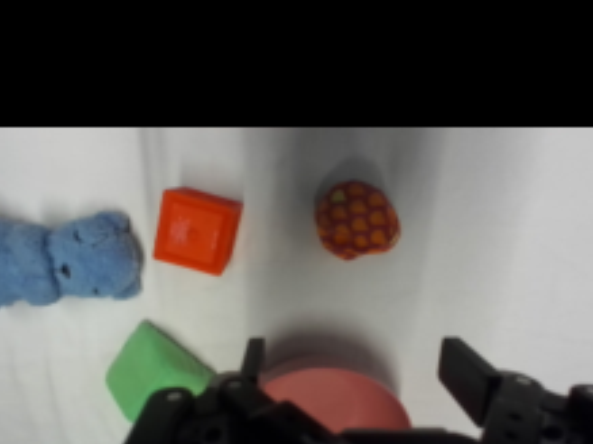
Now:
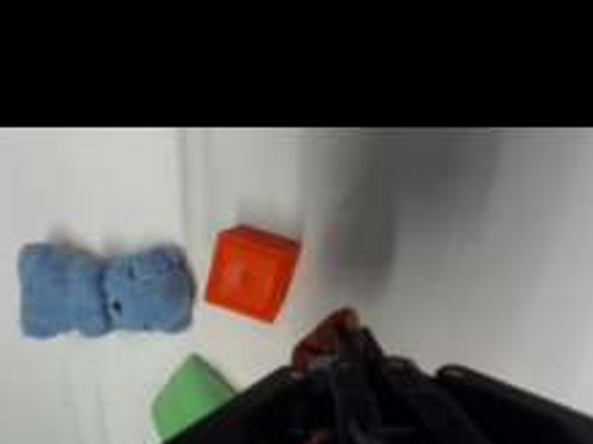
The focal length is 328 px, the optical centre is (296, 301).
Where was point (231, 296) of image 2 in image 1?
[180, 252]
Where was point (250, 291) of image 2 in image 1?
[197, 245]
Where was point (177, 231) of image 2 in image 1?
[121, 196]
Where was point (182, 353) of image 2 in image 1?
[134, 319]
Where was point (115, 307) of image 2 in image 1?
[62, 271]
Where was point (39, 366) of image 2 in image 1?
out of view
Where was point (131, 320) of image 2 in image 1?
[80, 284]
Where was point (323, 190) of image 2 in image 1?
[259, 153]
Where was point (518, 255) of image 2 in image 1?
[428, 207]
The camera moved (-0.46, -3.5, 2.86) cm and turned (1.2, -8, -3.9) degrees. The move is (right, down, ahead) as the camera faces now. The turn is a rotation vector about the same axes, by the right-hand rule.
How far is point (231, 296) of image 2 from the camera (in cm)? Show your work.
Same point in image 1: (180, 252)
Lens distortion: small
Without the rotation = (180, 252) rotated by (-1.2, 8, 3.9) degrees = (233, 255)
Parallax in y = 255 - 296 = -41 px
Pixels from centre = 255 - 301 = -46 px
Depth = (focal length * move down - pixels from centre * move ahead) / parallax = (328 * (-3.5) - (-46) * 2.86) / (-41) = (-1148 - (-131.56)) / (-41) = -1016.44 / (-41) = 24.8 cm
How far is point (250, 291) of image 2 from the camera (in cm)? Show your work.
Same point in image 1: (197, 245)
Lens distortion: small
Without the rotation = (197, 245) rotated by (-1.2, 8, 3.9) degrees = (249, 249)
Parallax in y = 249 - 291 = -42 px
Pixels from centre = 249 - 301 = -52 px
Depth = (focal length * move down - pixels from centre * move ahead) / parallax = (328 * (-3.5) - (-52) * 2.86) / (-42) = (-1148 - (-148.72)) / (-42) = -999.28 / (-42) = 23.8 cm
